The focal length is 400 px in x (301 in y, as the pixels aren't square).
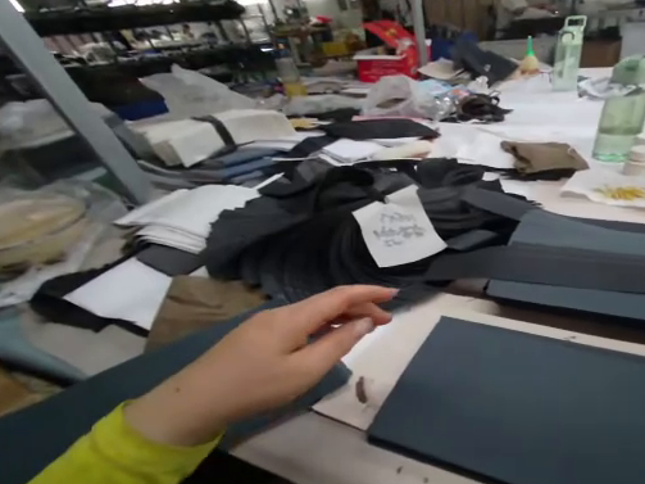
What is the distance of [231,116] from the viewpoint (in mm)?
864

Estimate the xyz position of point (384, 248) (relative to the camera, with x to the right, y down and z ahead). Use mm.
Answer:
(68, 9, 428)

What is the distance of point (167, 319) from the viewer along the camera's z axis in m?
0.447

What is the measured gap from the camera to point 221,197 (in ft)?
2.148

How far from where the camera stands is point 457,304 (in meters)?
0.373

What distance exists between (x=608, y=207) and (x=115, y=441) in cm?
56.9

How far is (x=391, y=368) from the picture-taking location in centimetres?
32.3

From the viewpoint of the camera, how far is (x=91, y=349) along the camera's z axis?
453mm

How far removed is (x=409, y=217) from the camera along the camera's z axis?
17.76 inches

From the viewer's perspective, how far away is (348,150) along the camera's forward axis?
0.784 metres

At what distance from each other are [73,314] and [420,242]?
39.8 centimetres

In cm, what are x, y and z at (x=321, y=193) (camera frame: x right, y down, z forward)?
(0.5, -8.1, 54.1)

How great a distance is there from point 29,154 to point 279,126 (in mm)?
531

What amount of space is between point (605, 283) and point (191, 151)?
2.526ft

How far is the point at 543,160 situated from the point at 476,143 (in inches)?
7.43

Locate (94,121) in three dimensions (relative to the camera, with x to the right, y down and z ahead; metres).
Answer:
(-0.305, -0.222, 0.697)

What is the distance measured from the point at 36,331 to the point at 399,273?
39.2cm

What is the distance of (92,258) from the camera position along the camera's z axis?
0.627 meters
